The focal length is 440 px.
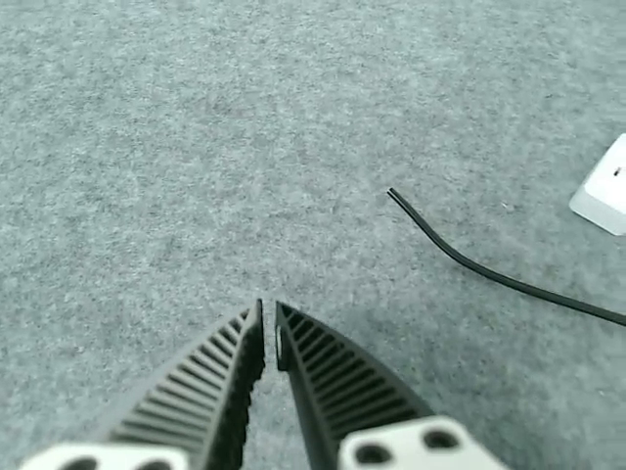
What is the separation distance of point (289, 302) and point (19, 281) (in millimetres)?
137

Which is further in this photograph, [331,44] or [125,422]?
[331,44]

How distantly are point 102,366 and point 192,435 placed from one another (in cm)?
14.8

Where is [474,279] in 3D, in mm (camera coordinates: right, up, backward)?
(80, -22, -216)

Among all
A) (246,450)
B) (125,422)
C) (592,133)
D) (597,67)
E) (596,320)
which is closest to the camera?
(125,422)

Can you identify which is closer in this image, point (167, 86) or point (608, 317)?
point (608, 317)

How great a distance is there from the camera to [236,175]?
0.25 meters

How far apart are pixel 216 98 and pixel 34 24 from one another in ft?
0.51

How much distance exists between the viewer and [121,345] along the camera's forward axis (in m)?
0.21

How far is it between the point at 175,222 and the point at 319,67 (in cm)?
13.6

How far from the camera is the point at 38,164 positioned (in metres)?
0.26

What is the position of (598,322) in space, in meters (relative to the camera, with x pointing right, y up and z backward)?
(0.133, -0.040, -0.205)

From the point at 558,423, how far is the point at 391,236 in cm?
10.9

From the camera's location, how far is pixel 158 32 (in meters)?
0.30

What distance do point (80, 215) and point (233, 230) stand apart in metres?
0.08

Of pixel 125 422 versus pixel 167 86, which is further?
pixel 167 86

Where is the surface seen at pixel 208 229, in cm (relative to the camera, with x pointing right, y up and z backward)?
(-5.4, 0.3, -23.4)

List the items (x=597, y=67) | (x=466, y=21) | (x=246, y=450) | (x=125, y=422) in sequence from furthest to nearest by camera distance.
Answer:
1. (x=466, y=21)
2. (x=597, y=67)
3. (x=246, y=450)
4. (x=125, y=422)

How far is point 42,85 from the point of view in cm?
28.4

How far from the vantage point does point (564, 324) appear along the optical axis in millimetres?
205

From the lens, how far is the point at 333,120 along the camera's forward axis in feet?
0.87

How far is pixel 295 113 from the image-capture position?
0.27m

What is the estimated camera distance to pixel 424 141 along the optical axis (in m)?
0.26
